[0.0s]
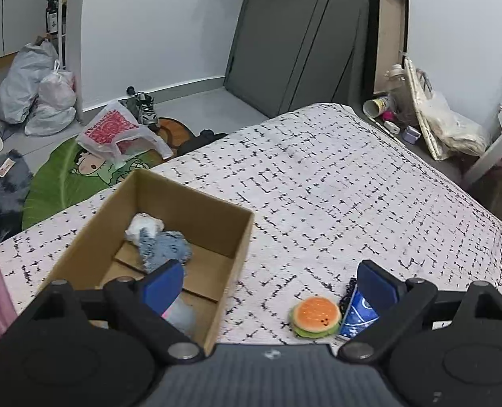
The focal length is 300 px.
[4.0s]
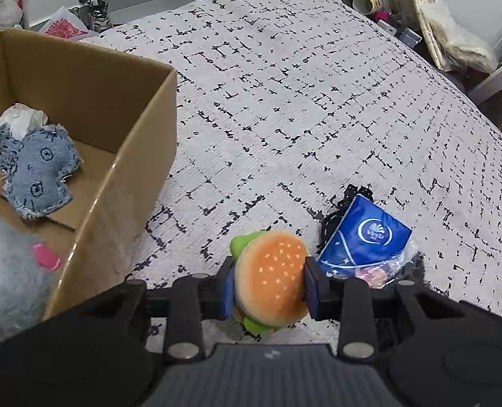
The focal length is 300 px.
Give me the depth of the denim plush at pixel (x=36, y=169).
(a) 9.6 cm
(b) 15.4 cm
b
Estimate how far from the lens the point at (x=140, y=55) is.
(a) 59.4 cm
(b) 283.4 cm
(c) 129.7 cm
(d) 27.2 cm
d
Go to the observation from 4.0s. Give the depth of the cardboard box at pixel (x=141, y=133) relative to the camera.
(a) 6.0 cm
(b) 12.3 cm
b
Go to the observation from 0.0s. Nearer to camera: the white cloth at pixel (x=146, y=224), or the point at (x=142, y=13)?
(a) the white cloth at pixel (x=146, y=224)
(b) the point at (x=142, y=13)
a
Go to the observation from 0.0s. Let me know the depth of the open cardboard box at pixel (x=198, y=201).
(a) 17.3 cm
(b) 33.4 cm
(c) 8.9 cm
b
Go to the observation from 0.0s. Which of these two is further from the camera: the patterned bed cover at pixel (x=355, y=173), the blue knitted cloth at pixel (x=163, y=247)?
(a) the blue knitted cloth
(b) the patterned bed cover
b
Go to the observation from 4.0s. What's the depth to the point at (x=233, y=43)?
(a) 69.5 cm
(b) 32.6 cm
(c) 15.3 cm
b
